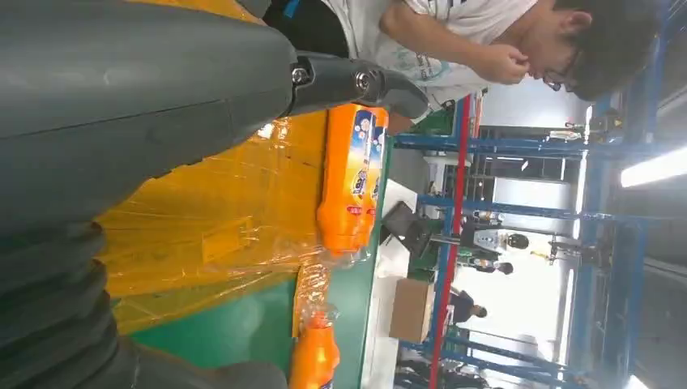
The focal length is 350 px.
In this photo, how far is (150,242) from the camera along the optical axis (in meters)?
0.292

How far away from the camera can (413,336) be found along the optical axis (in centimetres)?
122.3

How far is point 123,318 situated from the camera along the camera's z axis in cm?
28.1

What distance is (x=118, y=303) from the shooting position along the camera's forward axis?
27.5 cm

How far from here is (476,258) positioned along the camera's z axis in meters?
3.600

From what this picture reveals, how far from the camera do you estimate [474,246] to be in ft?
11.821

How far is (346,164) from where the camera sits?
20.68 inches
